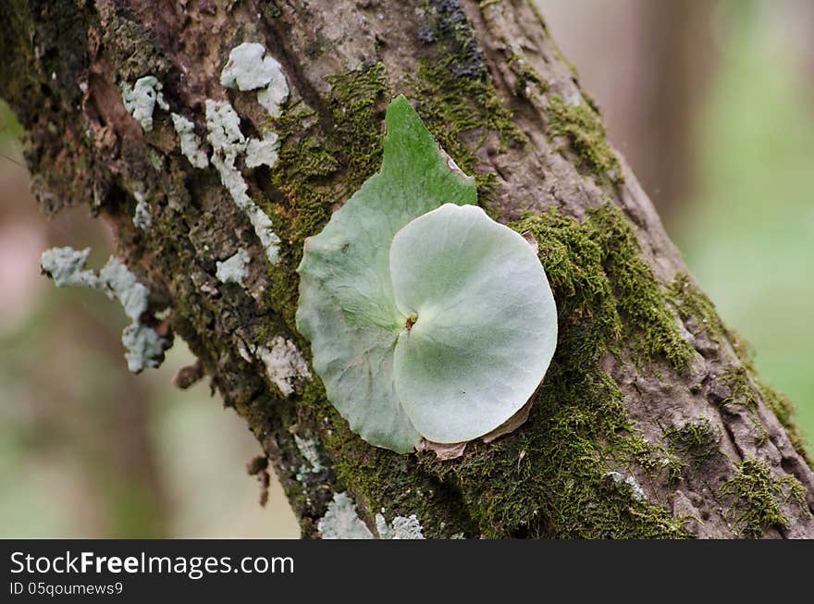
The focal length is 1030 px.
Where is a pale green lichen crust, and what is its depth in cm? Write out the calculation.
Pixel: (231, 175)
Opposite edges: (209, 99), (272, 264)
Apparent size = √((272 − 209)² + (264 − 99)²) = 177 px
True size ≈ 4.8 cm
Depth = focal length × true size / apparent size = 1030 × 4.8 / 177 = 27.9 cm
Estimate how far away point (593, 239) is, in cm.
27.5
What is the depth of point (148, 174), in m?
0.293
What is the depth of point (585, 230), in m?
0.274
